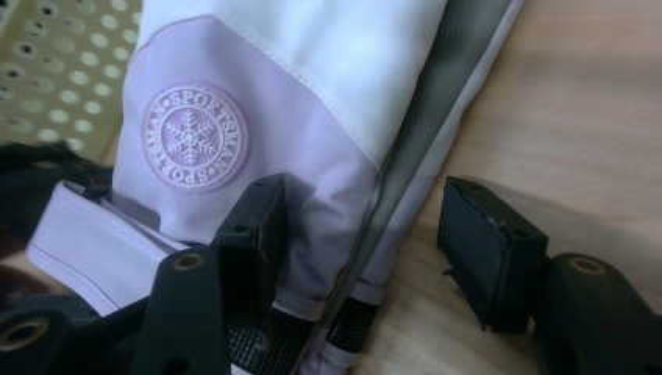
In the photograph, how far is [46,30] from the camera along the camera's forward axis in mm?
212

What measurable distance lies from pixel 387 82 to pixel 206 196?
2.31 inches

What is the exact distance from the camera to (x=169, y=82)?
9.4 centimetres

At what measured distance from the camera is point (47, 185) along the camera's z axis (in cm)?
13.2

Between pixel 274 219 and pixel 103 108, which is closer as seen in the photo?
pixel 274 219

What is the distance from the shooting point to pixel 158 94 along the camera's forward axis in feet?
0.311

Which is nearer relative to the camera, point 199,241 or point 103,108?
point 199,241

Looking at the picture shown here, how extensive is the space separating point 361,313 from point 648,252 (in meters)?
0.073

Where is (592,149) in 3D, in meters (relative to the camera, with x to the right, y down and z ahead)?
(0.075, -0.011, 0.096)

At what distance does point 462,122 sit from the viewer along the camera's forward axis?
11.8 centimetres

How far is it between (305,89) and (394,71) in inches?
0.97

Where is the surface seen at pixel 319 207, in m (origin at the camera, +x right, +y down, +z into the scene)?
(-0.003, 0.005, 0.093)

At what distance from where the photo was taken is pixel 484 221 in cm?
7.3

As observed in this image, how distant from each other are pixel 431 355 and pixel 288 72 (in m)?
0.093

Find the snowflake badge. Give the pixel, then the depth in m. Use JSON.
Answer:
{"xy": [194, 136], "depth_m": 0.094}

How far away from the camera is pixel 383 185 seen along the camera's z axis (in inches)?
3.70

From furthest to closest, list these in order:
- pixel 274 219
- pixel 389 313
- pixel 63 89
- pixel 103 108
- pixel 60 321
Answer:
1. pixel 103 108
2. pixel 63 89
3. pixel 389 313
4. pixel 274 219
5. pixel 60 321

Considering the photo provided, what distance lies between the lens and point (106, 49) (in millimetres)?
240
